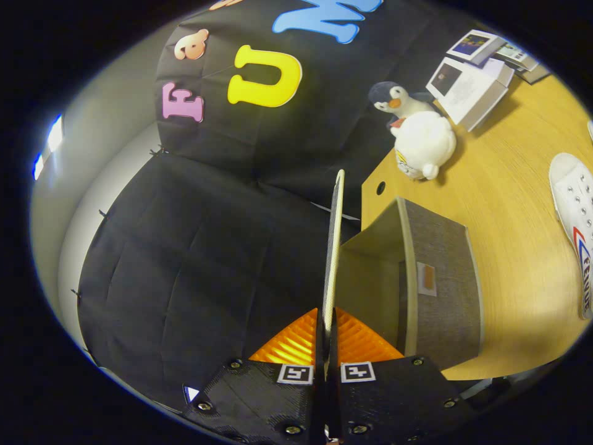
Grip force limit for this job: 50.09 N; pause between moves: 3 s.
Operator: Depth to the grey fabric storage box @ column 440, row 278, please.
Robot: The grey fabric storage box @ column 440, row 278 lies at roughly 18.5 cm from the camera.
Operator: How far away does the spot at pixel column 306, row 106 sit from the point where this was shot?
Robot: The camera sees the spot at pixel column 306, row 106 at a depth of 67.9 cm.
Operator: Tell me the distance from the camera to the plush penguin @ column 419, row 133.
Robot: From where the picture was taken, the plush penguin @ column 419, row 133 is about 34.1 cm away.
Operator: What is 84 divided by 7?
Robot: 12
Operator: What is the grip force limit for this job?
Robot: 50.09 N
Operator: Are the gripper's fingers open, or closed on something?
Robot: Closed on a thin panel
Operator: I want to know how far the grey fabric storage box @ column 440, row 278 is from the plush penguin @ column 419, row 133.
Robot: In the real scene, the grey fabric storage box @ column 440, row 278 and the plush penguin @ column 419, row 133 are separated by 35.4 cm, point to point.
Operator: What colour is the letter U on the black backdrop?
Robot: The letter U is yellow.
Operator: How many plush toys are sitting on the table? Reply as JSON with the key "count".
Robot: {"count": 2}
